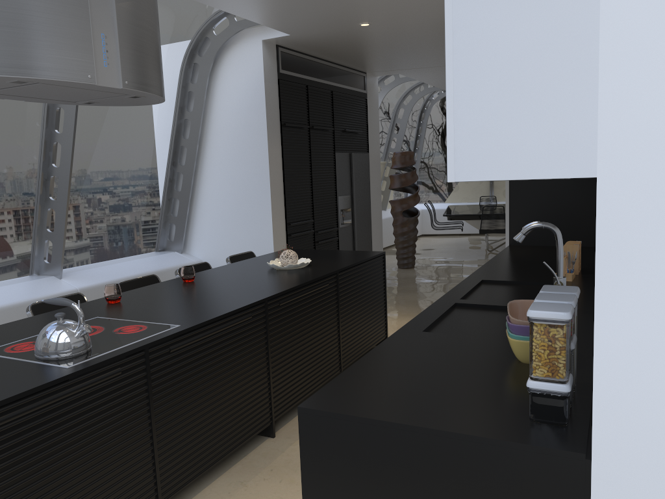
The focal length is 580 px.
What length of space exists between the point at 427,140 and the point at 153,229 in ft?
26.6

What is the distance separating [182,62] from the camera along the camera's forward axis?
608 cm

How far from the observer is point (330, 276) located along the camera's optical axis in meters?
4.09

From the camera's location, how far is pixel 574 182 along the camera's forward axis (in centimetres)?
476

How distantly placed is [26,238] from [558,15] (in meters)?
5.02

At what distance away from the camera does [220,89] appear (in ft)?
20.0

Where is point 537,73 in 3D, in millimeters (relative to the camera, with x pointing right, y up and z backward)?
(472, 404, -1326)

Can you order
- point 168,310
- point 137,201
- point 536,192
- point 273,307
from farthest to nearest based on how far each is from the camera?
point 137,201, point 536,192, point 273,307, point 168,310

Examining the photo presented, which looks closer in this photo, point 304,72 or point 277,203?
point 277,203

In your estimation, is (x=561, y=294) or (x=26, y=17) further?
(x=26, y=17)

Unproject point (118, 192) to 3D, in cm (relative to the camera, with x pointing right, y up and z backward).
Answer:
(-218, 58, -588)

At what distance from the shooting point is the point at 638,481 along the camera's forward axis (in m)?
1.37

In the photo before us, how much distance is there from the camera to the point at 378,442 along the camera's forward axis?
5.39 ft

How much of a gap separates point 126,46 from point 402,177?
6.69m

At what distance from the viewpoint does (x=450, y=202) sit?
13504 mm

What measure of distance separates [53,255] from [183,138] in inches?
75.2

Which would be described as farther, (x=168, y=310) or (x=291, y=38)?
(x=291, y=38)

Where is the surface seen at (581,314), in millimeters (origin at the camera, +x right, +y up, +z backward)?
(1157, -300, -2675)

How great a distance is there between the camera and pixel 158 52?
8.81 feet

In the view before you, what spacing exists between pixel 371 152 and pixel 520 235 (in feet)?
18.2

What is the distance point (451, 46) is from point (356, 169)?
6.37 metres

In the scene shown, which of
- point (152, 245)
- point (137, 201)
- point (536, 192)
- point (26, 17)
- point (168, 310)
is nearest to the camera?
point (26, 17)

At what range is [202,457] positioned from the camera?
113 inches
